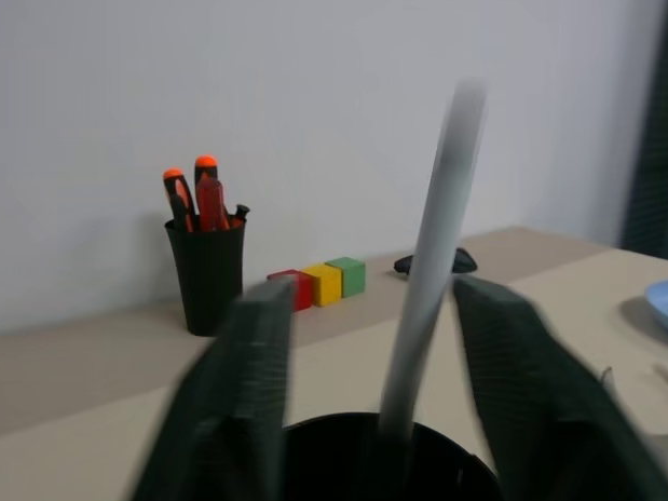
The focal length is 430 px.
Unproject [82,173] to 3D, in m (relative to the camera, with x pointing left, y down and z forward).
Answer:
(0.273, -0.084, 0.456)

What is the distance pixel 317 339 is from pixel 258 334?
0.384 metres

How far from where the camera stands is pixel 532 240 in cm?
79.9

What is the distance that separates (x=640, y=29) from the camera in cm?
94.6

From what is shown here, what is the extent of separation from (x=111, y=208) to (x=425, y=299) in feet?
1.544

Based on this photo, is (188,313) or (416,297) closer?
(416,297)

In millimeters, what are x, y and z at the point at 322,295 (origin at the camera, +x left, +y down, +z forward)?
(15, 56, 530)

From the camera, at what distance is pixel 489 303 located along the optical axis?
8.3 centimetres

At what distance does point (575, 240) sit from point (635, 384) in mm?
490

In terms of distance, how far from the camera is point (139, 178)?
19.22 inches

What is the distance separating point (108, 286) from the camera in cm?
49.4

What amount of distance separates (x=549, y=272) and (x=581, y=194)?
1.556 ft

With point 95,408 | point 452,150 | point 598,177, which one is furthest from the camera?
point 598,177

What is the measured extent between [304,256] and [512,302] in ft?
1.848

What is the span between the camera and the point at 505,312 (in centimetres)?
7.7

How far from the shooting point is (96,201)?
1.537 ft

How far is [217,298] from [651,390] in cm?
41.0

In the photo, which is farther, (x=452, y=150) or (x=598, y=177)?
(x=598, y=177)

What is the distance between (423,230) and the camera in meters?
0.100

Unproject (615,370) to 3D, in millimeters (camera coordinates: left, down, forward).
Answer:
(-261, 112, 389)

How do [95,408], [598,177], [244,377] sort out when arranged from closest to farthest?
[244,377] < [95,408] < [598,177]

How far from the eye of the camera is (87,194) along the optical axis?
1.519 feet

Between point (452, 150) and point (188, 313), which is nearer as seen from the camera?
point (452, 150)
